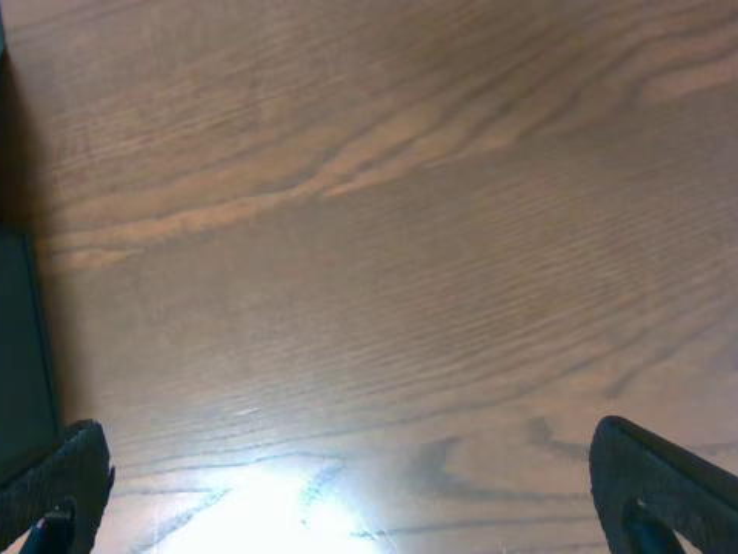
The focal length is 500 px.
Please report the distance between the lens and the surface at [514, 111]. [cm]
34.6 centimeters
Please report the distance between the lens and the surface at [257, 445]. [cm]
34.1 centimeters
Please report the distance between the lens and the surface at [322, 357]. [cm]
34.2 centimeters
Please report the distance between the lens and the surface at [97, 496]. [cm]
8.9 centimeters
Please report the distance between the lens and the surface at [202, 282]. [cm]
35.5 centimeters
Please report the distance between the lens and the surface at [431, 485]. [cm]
32.9 centimeters
